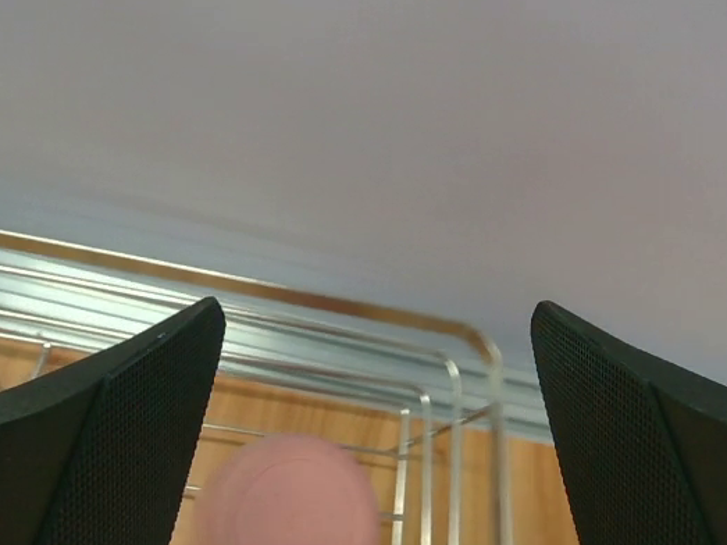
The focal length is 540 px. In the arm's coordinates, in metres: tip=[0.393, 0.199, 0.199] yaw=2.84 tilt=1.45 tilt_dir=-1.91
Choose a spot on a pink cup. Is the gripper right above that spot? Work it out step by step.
Pink cup: at (289, 501)
Going straight down, the gripper lands at: (287, 461)
Offset right in the image ~ -0.014 m
Offset up in the image ~ -0.040 m
Image right, in the arm's axes = (cos(yaw), sin(yaw)) = (cos(2.84), sin(2.84)) = (-0.955, 0.297)
Image up, in the arm's axes = (-sin(yaw), cos(yaw)) = (-0.297, -0.955)
Move = offset right * image right + offset up * image up = -0.014 * (-0.955, 0.297) + (-0.040) * (-0.297, -0.955) = (0.025, 0.034) m
Goal = tip + move = (0.393, 0.199) + (0.025, 0.034) = (0.418, 0.233) m
Distance to move = sqrt(0.025**2 + 0.034**2) = 0.042 m
Lined up (within 0.02 m)? 0.042 >= 0.02, so no
